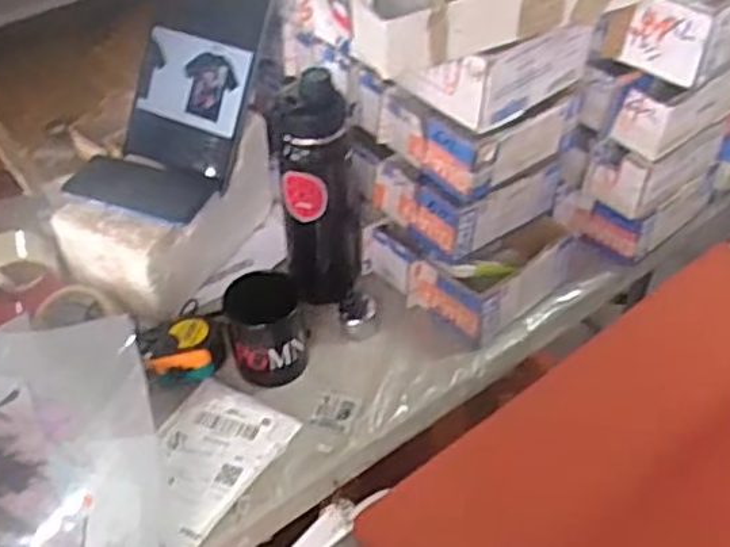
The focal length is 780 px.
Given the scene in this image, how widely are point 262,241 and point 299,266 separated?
0.446 ft

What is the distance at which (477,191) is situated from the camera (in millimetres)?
799

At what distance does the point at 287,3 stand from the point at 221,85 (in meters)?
0.123

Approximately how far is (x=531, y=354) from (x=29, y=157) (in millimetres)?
869

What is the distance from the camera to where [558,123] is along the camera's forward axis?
0.821m

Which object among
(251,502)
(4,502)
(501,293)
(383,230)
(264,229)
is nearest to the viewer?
(4,502)

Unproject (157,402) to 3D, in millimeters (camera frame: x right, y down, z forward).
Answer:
(-224, 140, 831)

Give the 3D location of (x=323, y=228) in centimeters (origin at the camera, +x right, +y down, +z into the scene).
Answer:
(-4.8, -5.1, 88.1)

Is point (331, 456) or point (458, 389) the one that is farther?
point (458, 389)

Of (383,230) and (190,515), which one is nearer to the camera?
(190,515)

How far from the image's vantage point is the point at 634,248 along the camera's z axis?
0.954 m

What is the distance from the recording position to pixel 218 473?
0.763 metres

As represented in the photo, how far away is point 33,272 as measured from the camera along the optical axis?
988 millimetres

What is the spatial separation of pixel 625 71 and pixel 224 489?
23.43 inches

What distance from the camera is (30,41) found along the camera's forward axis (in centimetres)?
146.7

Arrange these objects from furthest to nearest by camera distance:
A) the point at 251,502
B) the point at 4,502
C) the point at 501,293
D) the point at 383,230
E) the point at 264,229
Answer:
the point at 264,229 > the point at 383,230 > the point at 501,293 > the point at 251,502 > the point at 4,502

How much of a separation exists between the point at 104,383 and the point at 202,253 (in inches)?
9.89

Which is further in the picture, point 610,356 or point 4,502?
point 610,356

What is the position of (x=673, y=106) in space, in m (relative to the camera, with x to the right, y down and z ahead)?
(0.311, -0.169, 0.809)

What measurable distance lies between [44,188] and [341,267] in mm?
530

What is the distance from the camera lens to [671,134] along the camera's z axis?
0.846m

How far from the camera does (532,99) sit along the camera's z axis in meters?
0.790

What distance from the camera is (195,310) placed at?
92.1 centimetres
